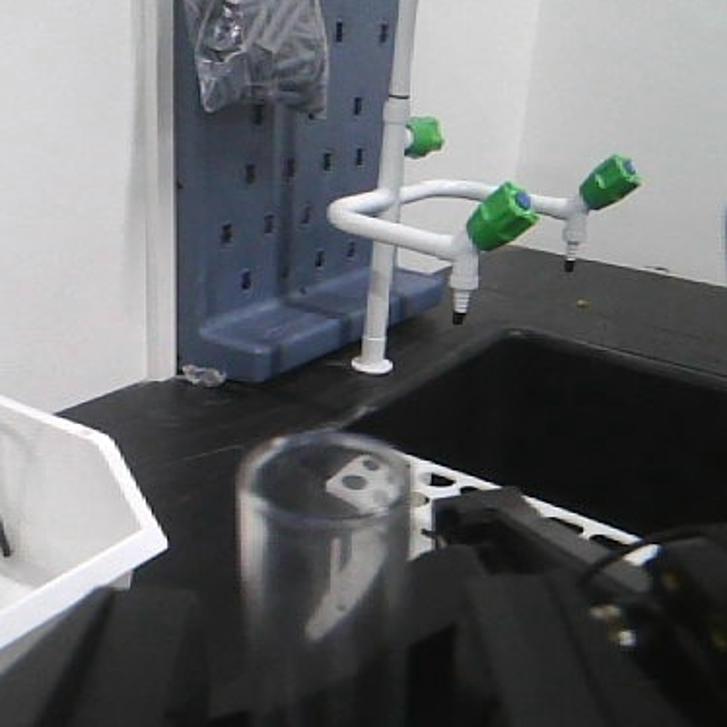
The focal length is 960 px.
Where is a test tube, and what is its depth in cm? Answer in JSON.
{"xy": [321, 494], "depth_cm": 11.0}
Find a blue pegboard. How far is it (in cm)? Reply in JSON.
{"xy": [269, 276], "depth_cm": 105.0}
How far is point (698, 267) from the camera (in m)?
1.500
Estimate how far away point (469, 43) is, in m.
1.359
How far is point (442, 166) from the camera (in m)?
1.391
